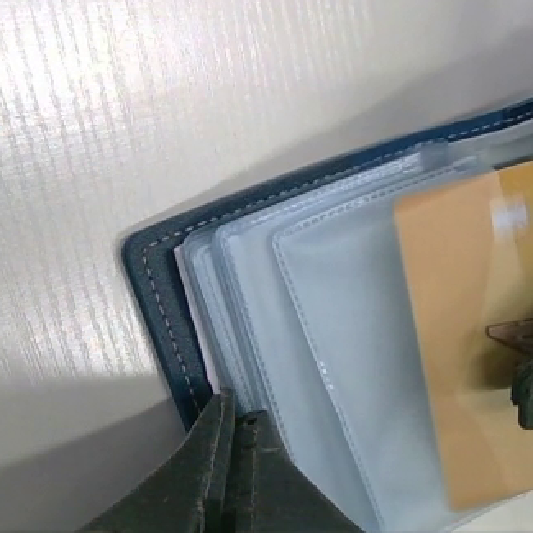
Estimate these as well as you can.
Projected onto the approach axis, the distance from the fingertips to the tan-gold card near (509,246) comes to 2.7 cm.
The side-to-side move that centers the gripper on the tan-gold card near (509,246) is 5.9 cm right.
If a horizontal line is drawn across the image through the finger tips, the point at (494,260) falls above it.
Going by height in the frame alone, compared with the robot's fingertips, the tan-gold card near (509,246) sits higher.
